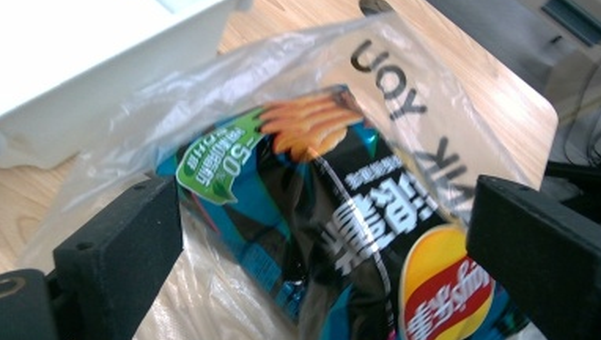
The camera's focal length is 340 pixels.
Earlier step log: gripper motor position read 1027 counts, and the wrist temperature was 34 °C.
Q: Find the distance between the surface at column 318, row 70 and the camera. (in centimeters)
A: 26.0
Q: Which sits further from the lens, the snack packet at column 340, row 216 or the surface at column 224, row 225?
A: surface at column 224, row 225
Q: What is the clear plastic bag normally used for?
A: Holding or carrying items
Q: What's the z-distance of the surface at column 527, row 306 from the camera in centimeters?
A: 7.6
Q: Say how far the surface at column 527, row 306 is from the snack packet at column 340, row 216. (in centimeters)
A: 7.4
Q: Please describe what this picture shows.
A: A gripper's dark jaws are on either side of a shiny, mostly black and blue food packet lying on a clear plastic bag on a light wood surface, with a white object at the upper left.
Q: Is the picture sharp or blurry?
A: It is somewhat soft and blurry.
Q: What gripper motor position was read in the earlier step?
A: 1027 counts
